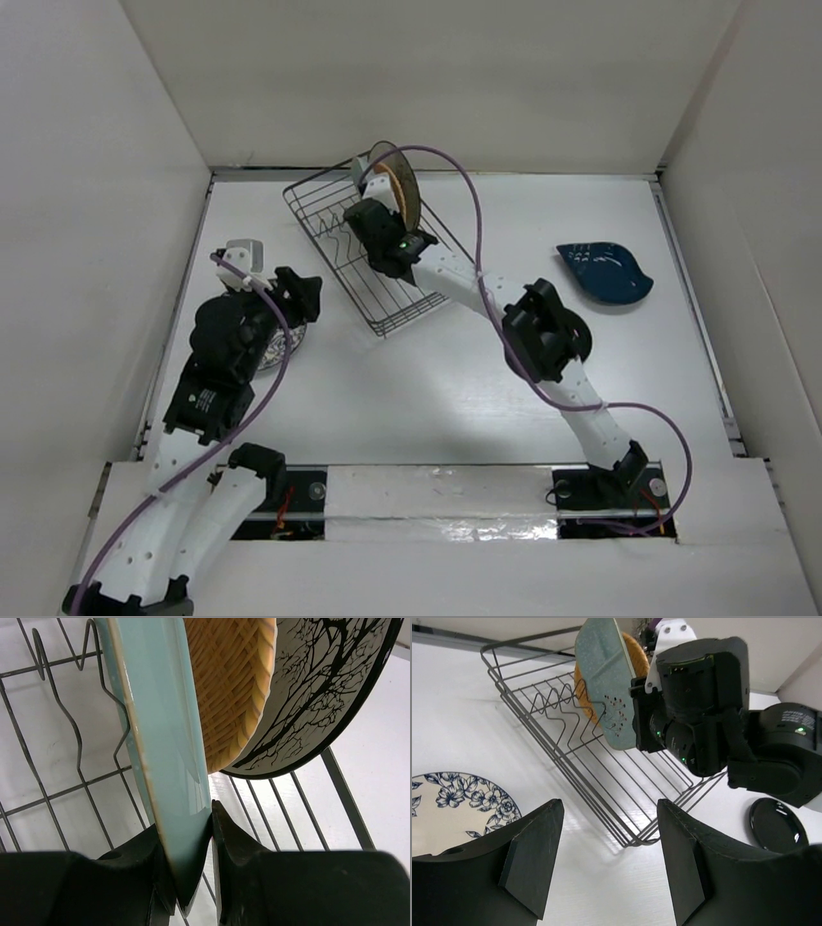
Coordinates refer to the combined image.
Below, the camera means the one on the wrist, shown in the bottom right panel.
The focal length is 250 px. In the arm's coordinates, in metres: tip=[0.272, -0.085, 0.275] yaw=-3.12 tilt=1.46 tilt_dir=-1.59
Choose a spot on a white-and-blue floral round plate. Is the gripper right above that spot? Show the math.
White-and-blue floral round plate: pixel (457, 810)
Spot straight below the gripper: (560, 879)
Gap right in the picture ≈ -0.158 m
Gap up in the picture ≈ 0.084 m
Picture right, in the arm's axes = (cos(yaw), sin(yaw)) = (cos(-3.12), sin(-3.12)) = (-1.000, -0.022)
Picture up, in the arm's axes = (-sin(yaw), cos(yaw)) = (0.022, -1.000)
Move = gap right · picture right + gap up · picture up = -0.158 · (-1.000, -0.022) + 0.084 · (0.022, -1.000) = (0.160, -0.081) m
New position = tip + move = (0.272, -0.085) + (0.160, -0.081) = (0.432, -0.166) m
Distance to move = √(0.160² + (-0.081)²) = 0.179 m
Lined up (within 0.02 m)? 0.179 ≥ 0.02, so no
